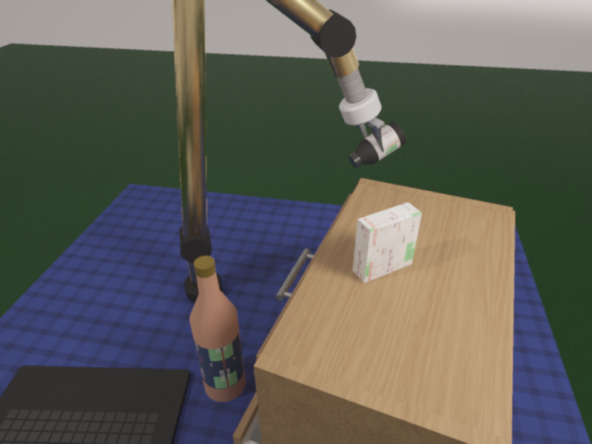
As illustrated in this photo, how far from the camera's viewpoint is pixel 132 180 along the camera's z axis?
272.6cm

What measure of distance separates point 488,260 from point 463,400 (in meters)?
0.226

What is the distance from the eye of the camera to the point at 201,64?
2.310 feet

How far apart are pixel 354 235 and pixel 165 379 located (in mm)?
461

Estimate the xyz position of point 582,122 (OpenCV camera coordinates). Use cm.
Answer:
(222.2, -77.1, 338.9)

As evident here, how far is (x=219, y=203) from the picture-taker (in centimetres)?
131.0

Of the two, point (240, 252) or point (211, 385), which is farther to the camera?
point (240, 252)

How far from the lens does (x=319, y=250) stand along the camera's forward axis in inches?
25.22

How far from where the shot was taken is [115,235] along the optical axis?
1185 millimetres

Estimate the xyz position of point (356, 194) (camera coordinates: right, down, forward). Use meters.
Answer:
(0.100, -0.045, 0.726)

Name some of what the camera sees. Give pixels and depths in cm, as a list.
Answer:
- bottle (217, 336): 68.4 cm

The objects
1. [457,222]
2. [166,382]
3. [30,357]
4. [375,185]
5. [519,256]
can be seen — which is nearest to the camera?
[457,222]

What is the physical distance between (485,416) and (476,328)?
0.110 meters

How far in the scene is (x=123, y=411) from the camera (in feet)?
2.504

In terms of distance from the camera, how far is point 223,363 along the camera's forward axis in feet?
2.382

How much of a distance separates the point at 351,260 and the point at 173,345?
0.481m

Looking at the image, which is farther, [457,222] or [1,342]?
[1,342]

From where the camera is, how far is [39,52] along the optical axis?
5.081m
